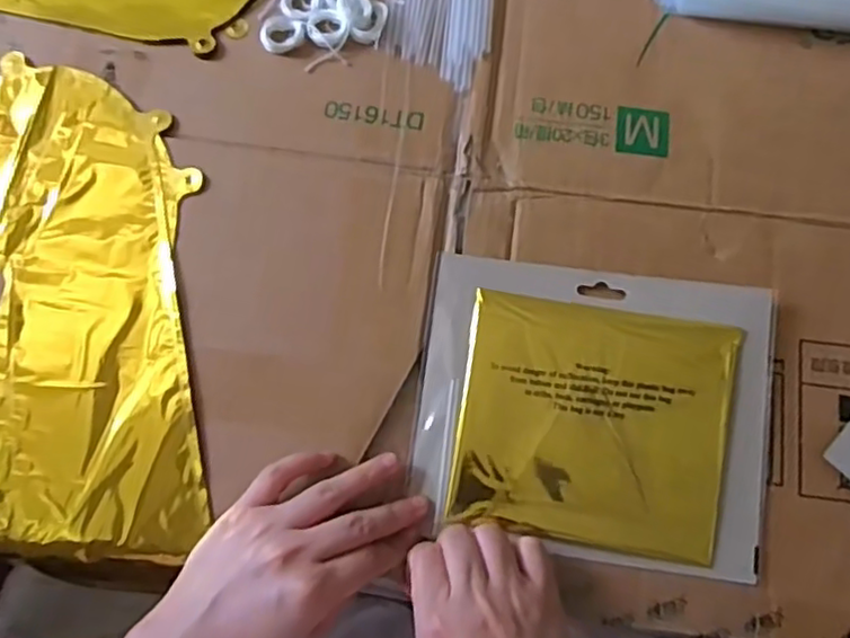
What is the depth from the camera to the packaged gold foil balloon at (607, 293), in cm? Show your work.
Opposite edges: (419, 401), (768, 439)
Actual size across the view ≈ 20.1 cm
Size in pixels = √((768 − 419)² + (439 − 401)²) = 351 px
Focal length ≈ 720 px
Distance = focal length × actual size ÷ size in pixels = 720 × 20.1 ÷ 351 = 41.2 cm
